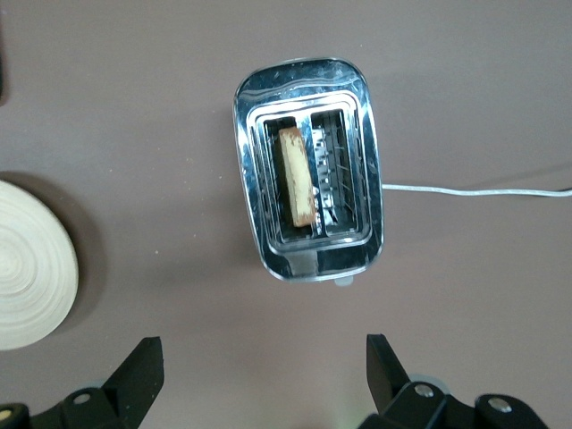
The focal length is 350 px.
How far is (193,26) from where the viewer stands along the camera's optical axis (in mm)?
519

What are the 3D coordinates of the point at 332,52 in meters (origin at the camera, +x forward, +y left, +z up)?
(0.523, -0.067, 0.249)

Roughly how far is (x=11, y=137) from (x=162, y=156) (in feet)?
0.81

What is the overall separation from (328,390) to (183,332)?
28.6 cm

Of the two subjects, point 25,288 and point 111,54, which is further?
point 25,288

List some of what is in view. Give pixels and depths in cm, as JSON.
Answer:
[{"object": "toaster", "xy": [307, 267], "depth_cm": 40.4}, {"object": "toast", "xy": [296, 176], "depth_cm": 36.8}]

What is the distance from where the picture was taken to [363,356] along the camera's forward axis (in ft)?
2.04

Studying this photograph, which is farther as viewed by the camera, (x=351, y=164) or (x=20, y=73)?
(x=20, y=73)

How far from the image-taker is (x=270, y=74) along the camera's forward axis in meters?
0.36

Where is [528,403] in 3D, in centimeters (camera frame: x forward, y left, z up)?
(63.5, -44.5, -34.8)

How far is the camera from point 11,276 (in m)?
0.59

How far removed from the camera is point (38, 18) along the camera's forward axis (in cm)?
52.1

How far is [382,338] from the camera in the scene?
139mm

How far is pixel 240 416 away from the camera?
2.134ft

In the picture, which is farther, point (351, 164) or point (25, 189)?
point (25, 189)

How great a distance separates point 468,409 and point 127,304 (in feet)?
2.03

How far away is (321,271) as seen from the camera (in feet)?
1.33

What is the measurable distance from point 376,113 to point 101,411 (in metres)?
0.53
